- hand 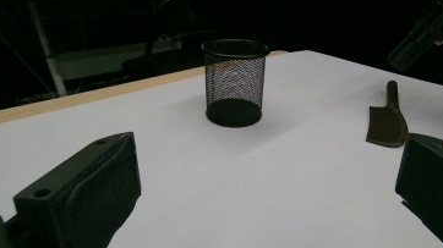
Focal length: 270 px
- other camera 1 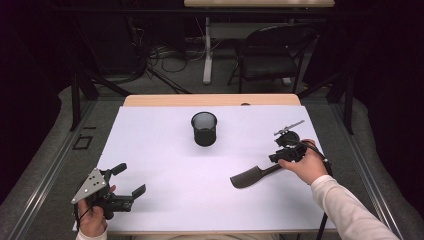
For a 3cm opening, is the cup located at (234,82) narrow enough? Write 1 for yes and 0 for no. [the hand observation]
0
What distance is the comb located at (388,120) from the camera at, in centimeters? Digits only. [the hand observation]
39.4
